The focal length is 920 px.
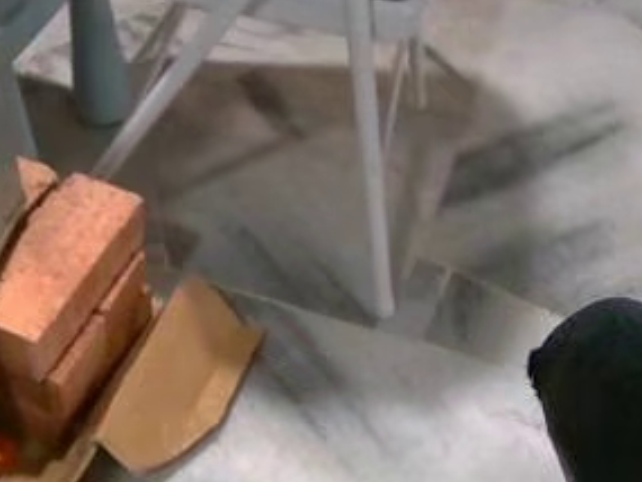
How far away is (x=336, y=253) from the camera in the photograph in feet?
3.793

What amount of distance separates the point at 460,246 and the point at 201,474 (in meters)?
0.460

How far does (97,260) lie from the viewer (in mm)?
854

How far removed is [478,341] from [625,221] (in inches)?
11.99

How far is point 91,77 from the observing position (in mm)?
1212

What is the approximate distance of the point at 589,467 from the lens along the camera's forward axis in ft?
0.317

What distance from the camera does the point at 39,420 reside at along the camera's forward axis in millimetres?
869

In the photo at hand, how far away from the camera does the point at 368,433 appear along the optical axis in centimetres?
98.1

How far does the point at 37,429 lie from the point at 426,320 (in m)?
0.468

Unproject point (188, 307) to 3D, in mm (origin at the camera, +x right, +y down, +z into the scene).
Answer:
(-144, 73, 982)

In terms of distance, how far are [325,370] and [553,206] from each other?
1.379 ft

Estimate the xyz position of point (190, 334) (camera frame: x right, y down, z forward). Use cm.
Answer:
(-14.1, 10.1, 97.2)

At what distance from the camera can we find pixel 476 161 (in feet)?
4.291

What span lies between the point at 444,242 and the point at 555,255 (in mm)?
136

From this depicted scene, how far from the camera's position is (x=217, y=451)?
943 millimetres

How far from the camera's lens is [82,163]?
1206 millimetres

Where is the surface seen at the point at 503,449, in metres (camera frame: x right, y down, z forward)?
(0.189, 0.221, 0.988)
